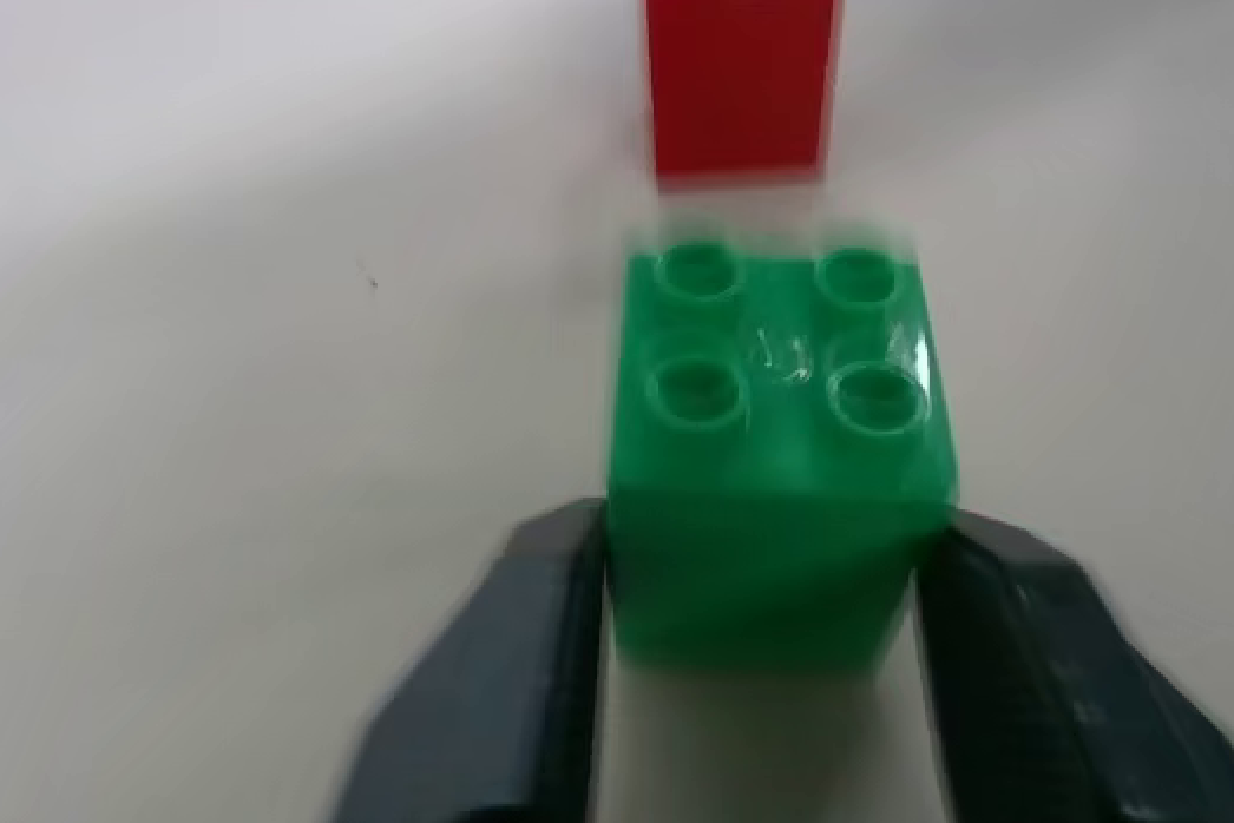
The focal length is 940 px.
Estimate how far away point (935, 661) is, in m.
0.09
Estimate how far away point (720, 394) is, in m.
0.09
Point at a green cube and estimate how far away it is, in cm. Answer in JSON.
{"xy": [782, 489], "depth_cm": 8.6}
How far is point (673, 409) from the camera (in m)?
0.09
